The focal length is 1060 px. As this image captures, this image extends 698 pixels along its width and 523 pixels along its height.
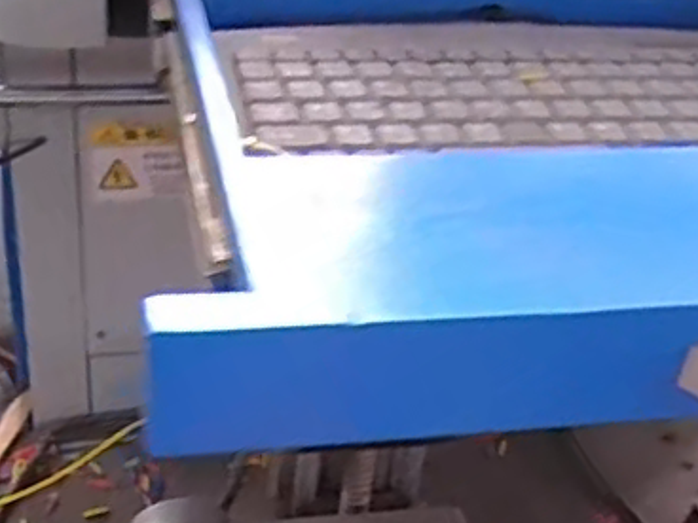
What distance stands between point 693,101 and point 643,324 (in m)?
0.20

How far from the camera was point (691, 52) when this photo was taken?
540 mm

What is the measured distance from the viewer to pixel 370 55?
49.9 cm

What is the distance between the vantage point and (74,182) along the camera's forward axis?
65.6 cm

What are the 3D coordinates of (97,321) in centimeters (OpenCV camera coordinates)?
(-17.1, 4.0, 71.1)

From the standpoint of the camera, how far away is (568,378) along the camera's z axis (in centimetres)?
34.5

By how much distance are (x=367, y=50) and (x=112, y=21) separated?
142mm

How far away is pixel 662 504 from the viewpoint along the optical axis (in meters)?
0.76

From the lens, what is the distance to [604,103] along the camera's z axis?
1.607 ft

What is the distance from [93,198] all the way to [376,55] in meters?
0.25

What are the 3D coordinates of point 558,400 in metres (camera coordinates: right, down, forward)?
(0.067, 0.045, 0.347)

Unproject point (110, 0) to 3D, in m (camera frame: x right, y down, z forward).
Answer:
(-0.124, -0.135, 0.540)

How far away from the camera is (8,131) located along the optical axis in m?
0.62

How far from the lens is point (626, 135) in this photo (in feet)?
1.54

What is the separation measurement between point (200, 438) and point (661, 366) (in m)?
0.15

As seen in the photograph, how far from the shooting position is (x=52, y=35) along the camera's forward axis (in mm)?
550

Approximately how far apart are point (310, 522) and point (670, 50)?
11.92 inches
